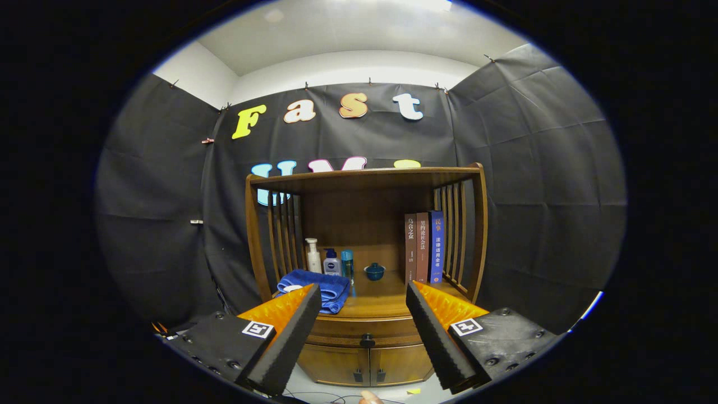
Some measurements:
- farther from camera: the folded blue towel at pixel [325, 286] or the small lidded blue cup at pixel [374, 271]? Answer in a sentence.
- The small lidded blue cup lies farther out.
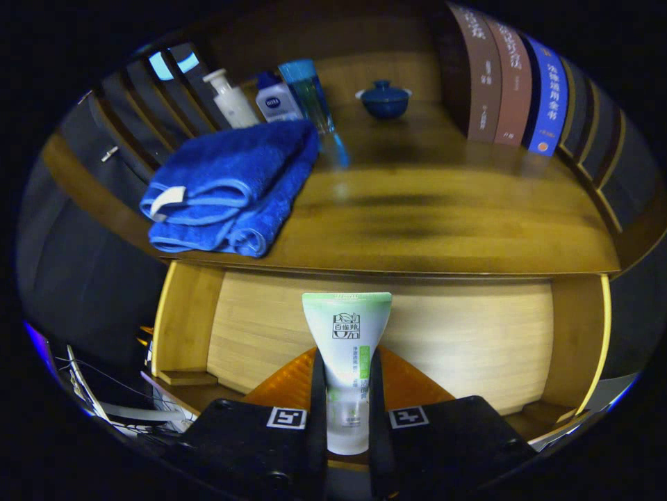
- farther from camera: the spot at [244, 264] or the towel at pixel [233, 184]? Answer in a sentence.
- The spot at [244, 264] lies farther out.
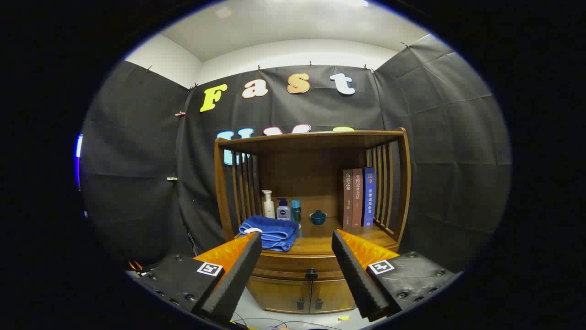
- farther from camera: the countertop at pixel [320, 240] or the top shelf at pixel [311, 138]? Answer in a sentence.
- The countertop lies farther out.
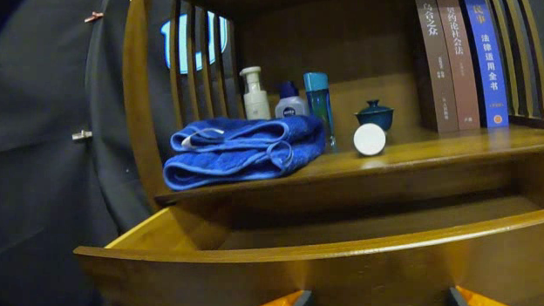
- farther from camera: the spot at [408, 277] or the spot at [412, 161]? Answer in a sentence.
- The spot at [412, 161] lies farther out.
